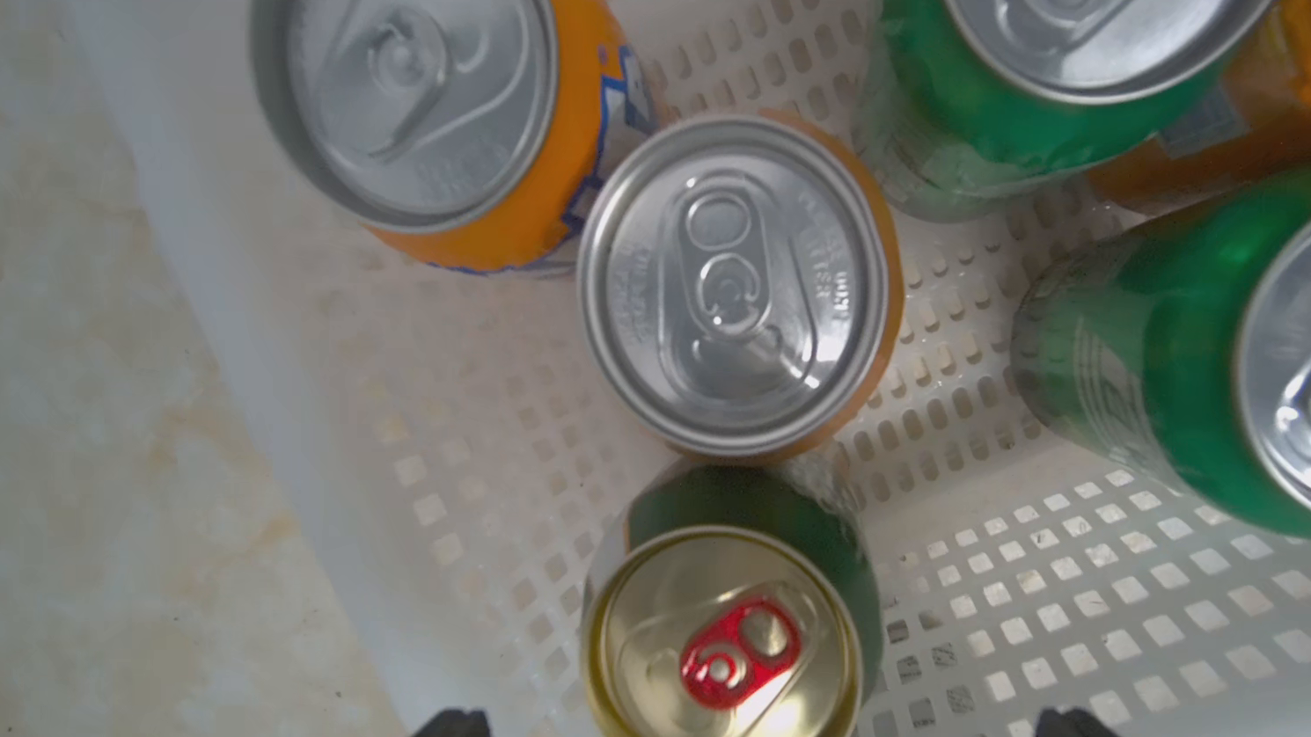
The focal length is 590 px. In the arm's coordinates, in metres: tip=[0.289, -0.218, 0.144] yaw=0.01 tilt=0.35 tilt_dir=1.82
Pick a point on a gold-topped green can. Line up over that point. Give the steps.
Gold-topped green can: at (719, 664)
Where the gripper would land: (746, 658)
Error right in the picture ≈ -0.005 m
Error up in the picture ≈ -0.001 m
Picture right, in the arm's axes = (cos(yaw), sin(yaw)) = (cos(0.01), sin(0.01)) = (1.000, 0.010)
Picture up, in the arm's axes = (-sin(yaw), cos(yaw)) = (-0.010, 1.000)
Move = error right · picture right + error up · picture up = -0.005 · (1.000, 0.010) + (-0.001) · (-0.010, 1.000) = (-0.005, -0.001) m
Goal = tip + move = (0.289, -0.218) + (-0.005, -0.001) = (0.284, -0.219) m
Length of the move = √((-0.005)² + (-0.001)²) = 0.005 m
Already lined up (within 0.02 m)? 0.005 < 0.02, so yes
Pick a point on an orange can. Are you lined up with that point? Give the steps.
Orange can: at (740, 281)
Where the gripper would land: (746, 658)
Error right in the picture ≈ 0.000 m
Error up in the picture ≈ 0.065 m
Picture right, in the arm's axes = (cos(yaw), sin(yaw)) = (cos(0.01), sin(0.01)) = (1.000, 0.010)
Picture up, in the arm's axes = (-sin(yaw), cos(yaw)) = (-0.010, 1.000)
Move = error right · picture right + error up · picture up = 0.000 · (1.000, 0.010) + 0.065 · (-0.010, 1.000) = (-0.001, 0.065) m
Goal = tip + move = (0.289, -0.218) + (-0.001, 0.065) = (0.288, -0.153) m
Length of the move = √((-0.001)² + 0.065²) = 0.065 m
Lined up (within 0.02 m)? 0.065 ≥ 0.02, so no
